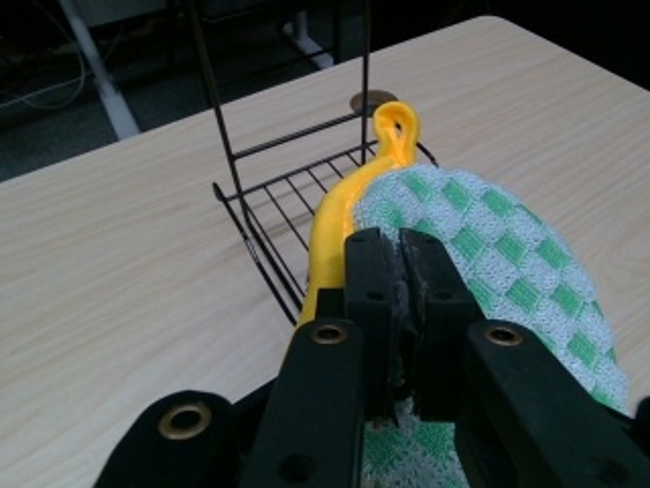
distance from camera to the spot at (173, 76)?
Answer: Around 1771 mm.
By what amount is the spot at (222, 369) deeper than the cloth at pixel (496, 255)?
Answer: The gap is 133 mm.
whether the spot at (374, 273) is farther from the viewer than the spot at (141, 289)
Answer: no
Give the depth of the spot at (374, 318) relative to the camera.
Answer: About 80 mm from the camera.
